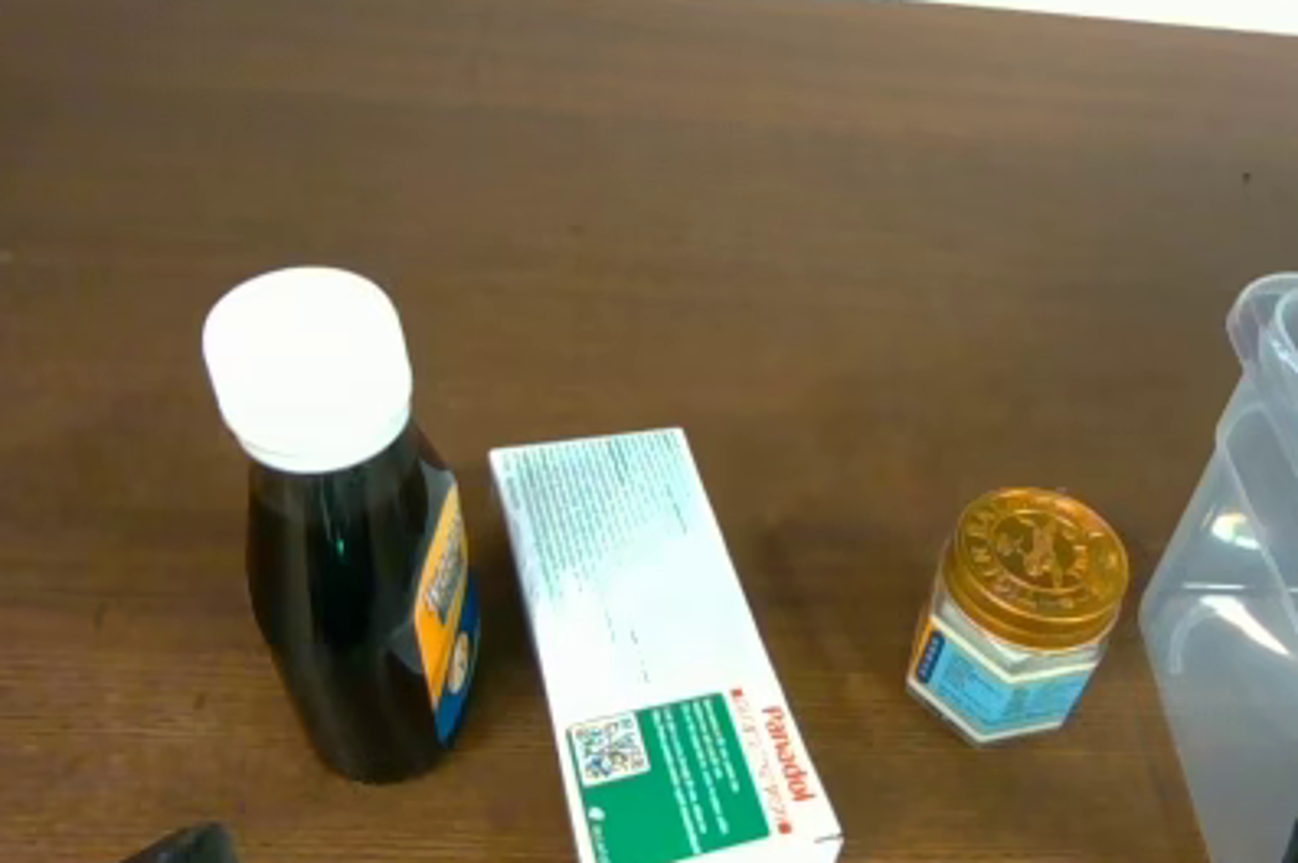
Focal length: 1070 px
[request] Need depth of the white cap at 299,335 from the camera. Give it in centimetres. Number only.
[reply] 17.1
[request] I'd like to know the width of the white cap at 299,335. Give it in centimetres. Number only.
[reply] 3.0
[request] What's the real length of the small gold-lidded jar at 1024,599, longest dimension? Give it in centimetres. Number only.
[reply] 6.2
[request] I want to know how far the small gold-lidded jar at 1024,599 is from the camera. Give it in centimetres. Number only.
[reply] 22.6
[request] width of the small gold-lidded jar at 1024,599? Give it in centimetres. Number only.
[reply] 3.8
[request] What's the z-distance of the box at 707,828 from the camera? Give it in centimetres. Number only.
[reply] 20.7
